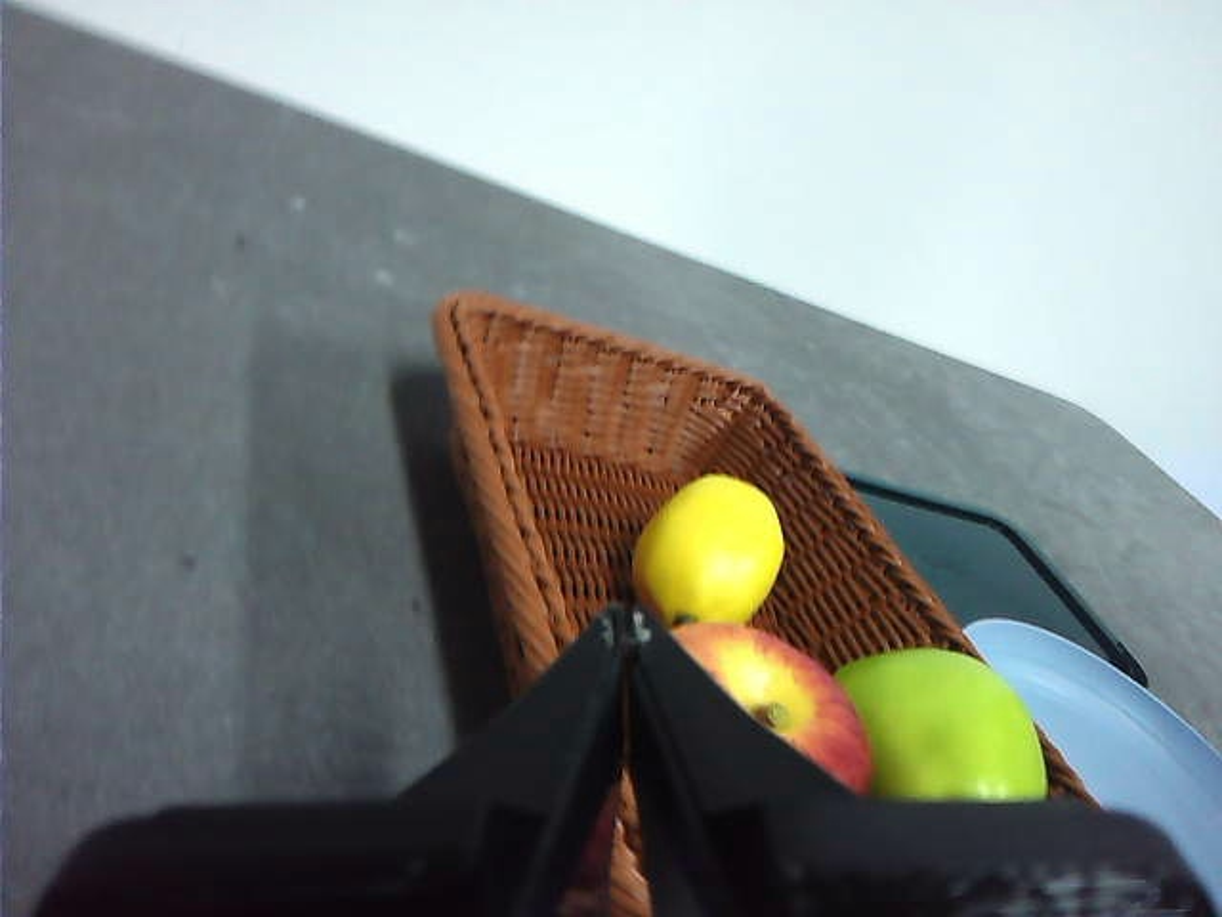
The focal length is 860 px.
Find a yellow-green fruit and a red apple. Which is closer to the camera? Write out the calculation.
Yellow-green fruit: at (711, 549), depth ≈ 31.4 cm
Red apple: at (774, 679), depth ≈ 23.9 cm
Comparison: 23.9 < 31.4
Closer: red apple
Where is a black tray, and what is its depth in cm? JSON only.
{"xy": [986, 572], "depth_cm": 55.7}
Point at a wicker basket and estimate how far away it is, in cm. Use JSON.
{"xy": [583, 425], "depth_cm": 42.7}
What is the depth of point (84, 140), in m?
0.447
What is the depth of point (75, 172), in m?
0.416
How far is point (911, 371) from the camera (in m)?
0.875
